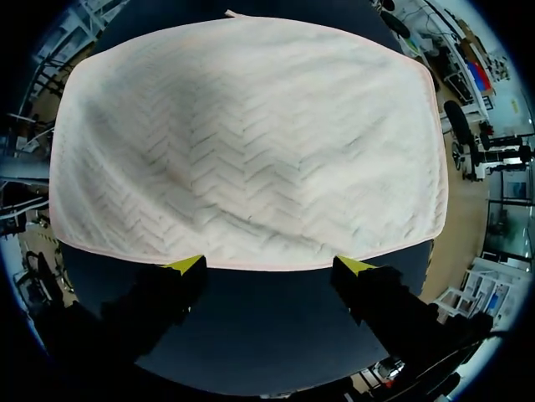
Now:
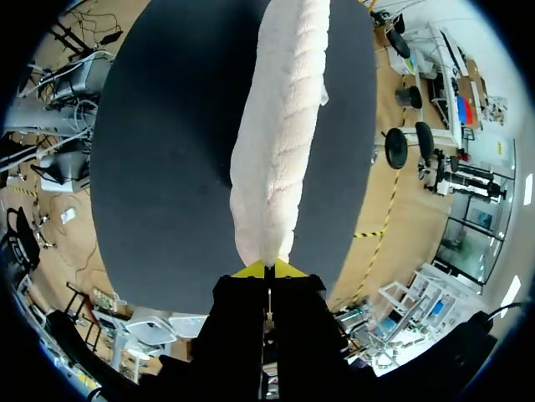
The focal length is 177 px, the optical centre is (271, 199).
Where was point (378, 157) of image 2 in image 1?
hidden
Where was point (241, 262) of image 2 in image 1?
hidden
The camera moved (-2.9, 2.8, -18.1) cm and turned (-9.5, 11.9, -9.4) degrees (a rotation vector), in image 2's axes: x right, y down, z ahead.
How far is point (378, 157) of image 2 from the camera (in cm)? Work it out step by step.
In image 1: hidden, so can't triangulate
Depth by eye ≈ 135.4 cm
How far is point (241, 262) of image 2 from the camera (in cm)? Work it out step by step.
In image 1: hidden, so can't triangulate
Depth by eye ≈ 37.7 cm
